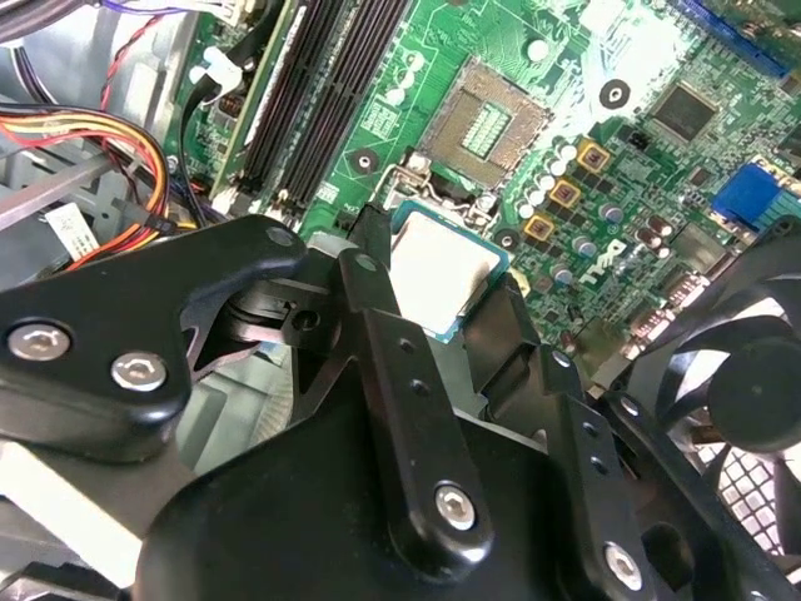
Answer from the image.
1. How far does the camera sit from the green motherboard? (Unit: metres) Just the number.
0.213
2. How far does the camera sit from the open socket? (Unit: metres) Just the number.
0.205
3. How far does the camera sit from the cpu? (Unit: metres) Just the number.
0.147
4. Please compute the straight-line distance between the open socket at pixel (482, 123) and the cpu at pixel (436, 261). (Unit: metres) Just the number.
0.088
5. Determine the physical width of the open socket. (Unit: metres) Just the number.
0.040
